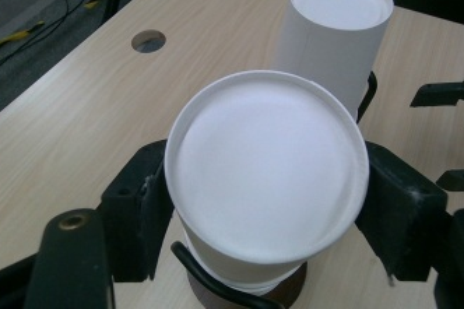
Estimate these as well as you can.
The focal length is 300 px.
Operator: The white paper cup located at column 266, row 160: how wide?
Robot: 5.5 cm
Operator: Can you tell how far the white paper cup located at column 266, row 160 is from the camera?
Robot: 8.3 cm
